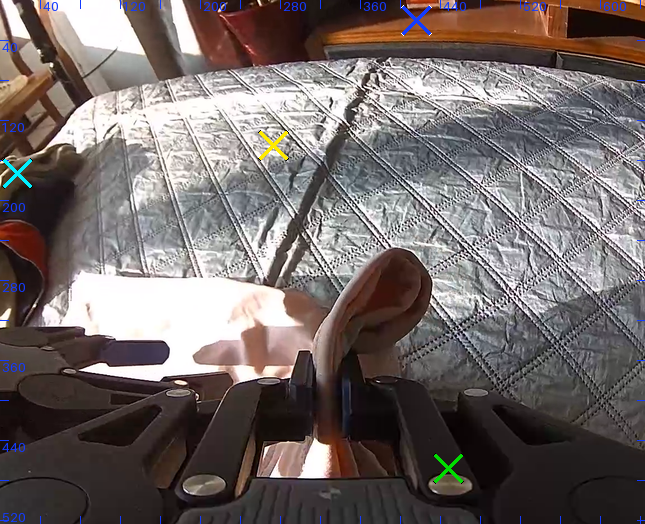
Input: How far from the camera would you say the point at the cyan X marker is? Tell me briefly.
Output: Roughly 0.485 meters.
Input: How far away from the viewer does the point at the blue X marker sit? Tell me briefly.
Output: Close to 0.870 meters.
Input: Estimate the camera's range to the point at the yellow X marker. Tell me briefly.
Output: 0.447 meters.
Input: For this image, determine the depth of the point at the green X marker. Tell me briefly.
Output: Approximately 0.059 meters.
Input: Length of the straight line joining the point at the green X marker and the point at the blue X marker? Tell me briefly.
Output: roughly 1.039 meters
